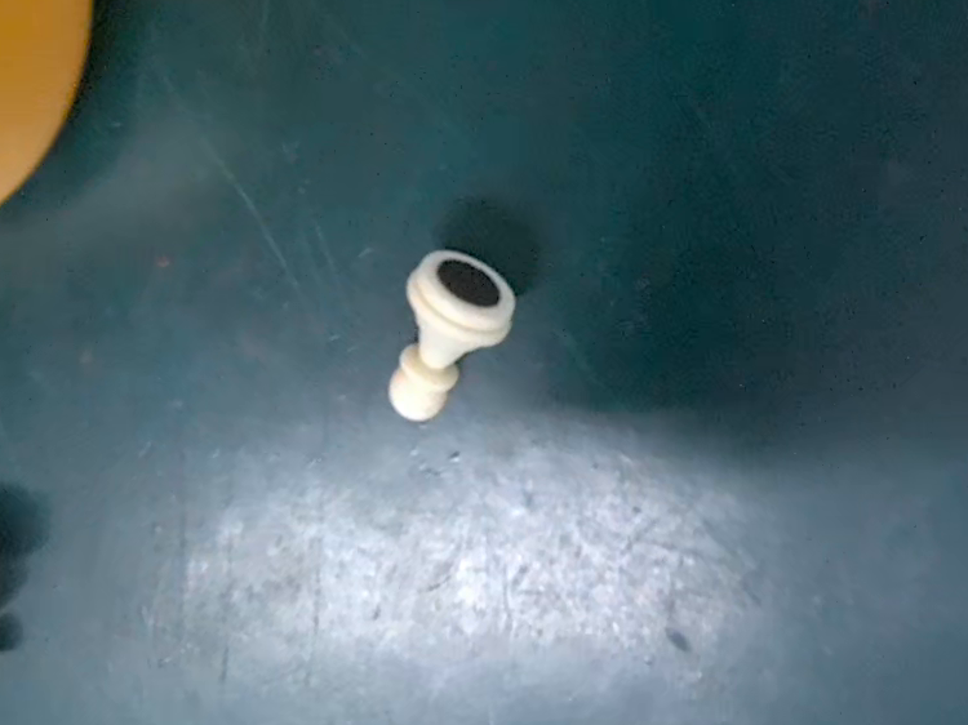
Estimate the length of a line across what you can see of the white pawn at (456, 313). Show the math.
Real span ≈ 2.5 cm
Opposite edges: (440, 410), (467, 255)
Apparent span = √((467 − 440)² + (410 − 255)²) = 157 px
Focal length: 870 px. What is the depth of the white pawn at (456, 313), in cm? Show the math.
Distance = focal length × real span / apparent span = 870 × 2.5 / 157 = 13.9 cm
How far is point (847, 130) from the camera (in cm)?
12.6
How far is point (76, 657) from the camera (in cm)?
16.3
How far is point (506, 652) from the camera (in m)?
0.15
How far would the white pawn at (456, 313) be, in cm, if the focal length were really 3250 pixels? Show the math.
Distance = focal length × real span / apparent span = 3250 × 2.5 / 157 = 51.8 cm
